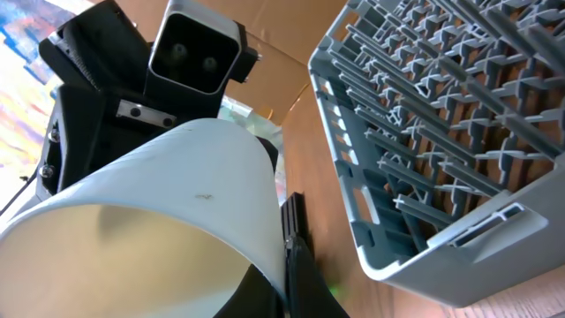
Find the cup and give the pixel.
x=151, y=203
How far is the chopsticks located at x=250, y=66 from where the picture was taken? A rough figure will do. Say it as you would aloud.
no chopsticks in view
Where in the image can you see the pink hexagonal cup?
not in frame
